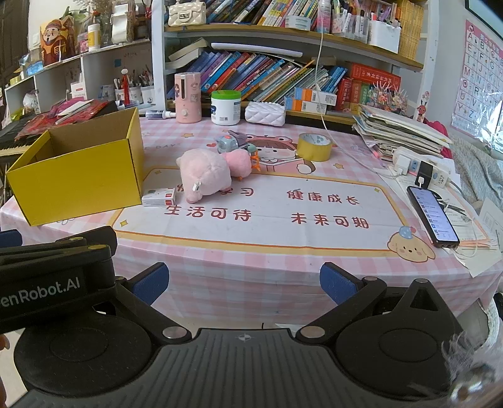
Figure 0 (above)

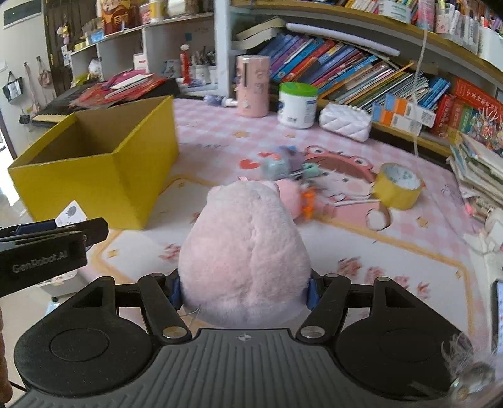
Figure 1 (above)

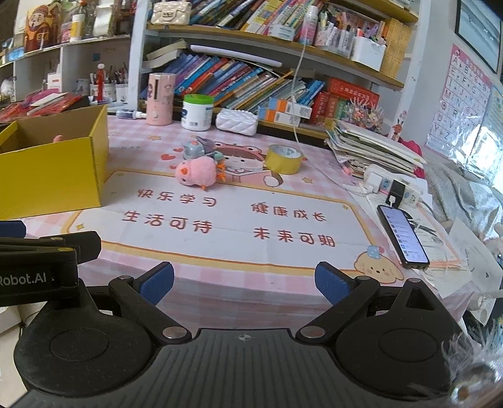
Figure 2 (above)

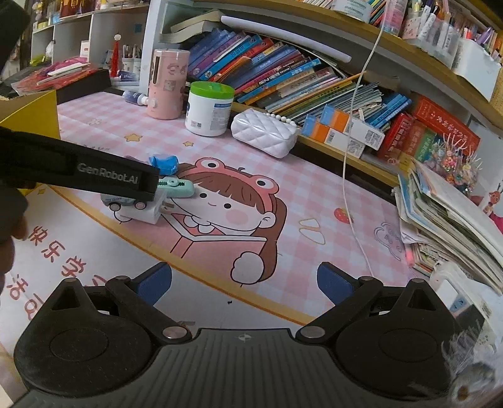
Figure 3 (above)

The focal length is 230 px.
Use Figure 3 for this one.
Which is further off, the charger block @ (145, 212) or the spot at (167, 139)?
It's the spot at (167, 139).
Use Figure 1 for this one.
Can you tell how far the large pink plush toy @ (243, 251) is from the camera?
0.097 metres or so.
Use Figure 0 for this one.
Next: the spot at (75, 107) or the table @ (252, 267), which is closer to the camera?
Pretty sure it's the table @ (252, 267).
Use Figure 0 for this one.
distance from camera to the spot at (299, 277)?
Its depth is about 0.285 metres.
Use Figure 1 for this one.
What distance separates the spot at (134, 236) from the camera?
Depth: 0.286 metres.
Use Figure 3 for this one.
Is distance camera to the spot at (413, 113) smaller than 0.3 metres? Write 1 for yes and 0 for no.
0
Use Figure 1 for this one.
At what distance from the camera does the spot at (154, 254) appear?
Estimated at 0.267 metres.
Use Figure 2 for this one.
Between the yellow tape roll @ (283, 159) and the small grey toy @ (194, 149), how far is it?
roughly 0.203 metres
